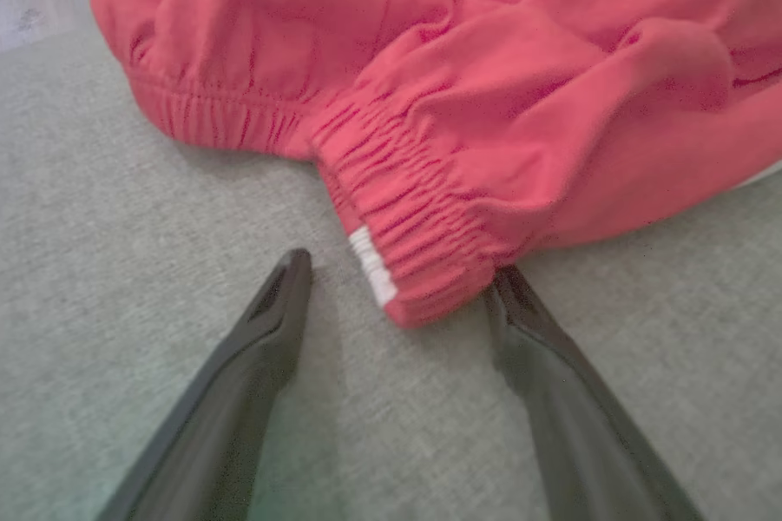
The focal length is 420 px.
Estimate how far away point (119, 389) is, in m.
0.09
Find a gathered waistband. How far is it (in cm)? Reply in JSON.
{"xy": [401, 242], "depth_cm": 8.8}
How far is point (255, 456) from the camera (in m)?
0.07
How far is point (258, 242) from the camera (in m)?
0.11
